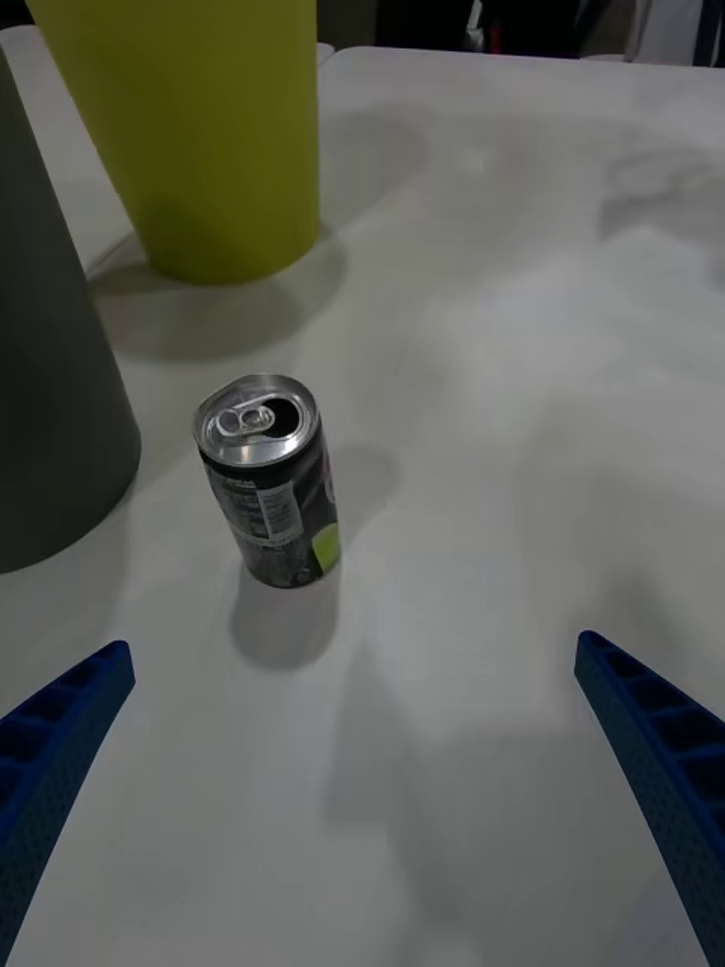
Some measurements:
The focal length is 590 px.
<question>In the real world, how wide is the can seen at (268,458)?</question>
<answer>approximately 5.0 cm</answer>
